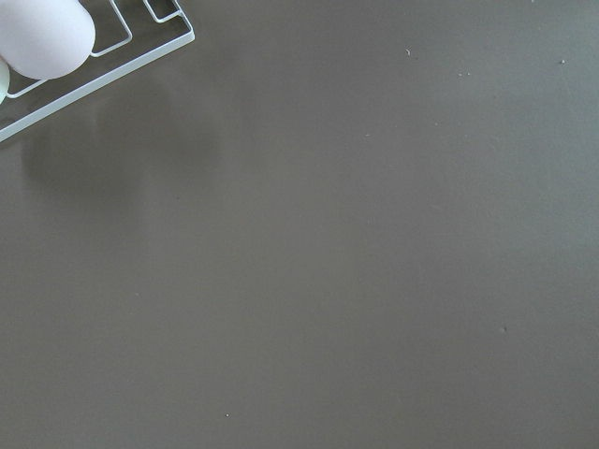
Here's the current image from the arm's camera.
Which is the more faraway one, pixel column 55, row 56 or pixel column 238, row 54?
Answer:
pixel column 238, row 54
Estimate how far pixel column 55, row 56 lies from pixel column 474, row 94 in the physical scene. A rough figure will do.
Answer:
approximately 395 mm
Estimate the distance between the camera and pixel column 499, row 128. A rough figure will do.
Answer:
approximately 459 mm
